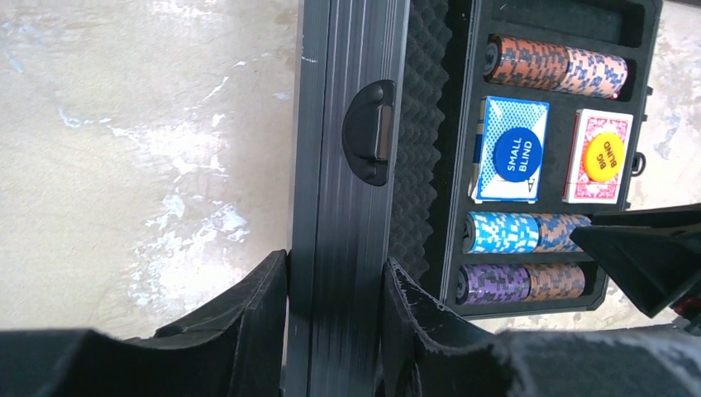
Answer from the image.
Not the pixel distance, the real one: how far is pixel (466, 224) from pixel (654, 79) (m)? Digits only.
Answer: 0.328
Not the pixel distance, the real one: how far is pixel (540, 102) from pixel (4, 268) (m)? Digits only.
Answer: 0.471
Not the pixel distance, the real one: how far is pixel (517, 266) from pixel (274, 196) (m)? Digits only.
Answer: 0.243
What's the range from the camera to pixel (654, 79) (m)? Digits only.
Answer: 0.426
From this vantage point, how far off is pixel (466, 224) (m)? Digits only.
Answer: 0.321
Report the depth value at pixel (4, 268). Give it in m. Digits only.
Answer: 0.280
Find the distance between pixel (290, 106) and the camera. Give it in m. Digits only.
Answer: 0.317
Depth estimate for pixel (517, 266), please. Give it in m. Digits only.
Answer: 0.346
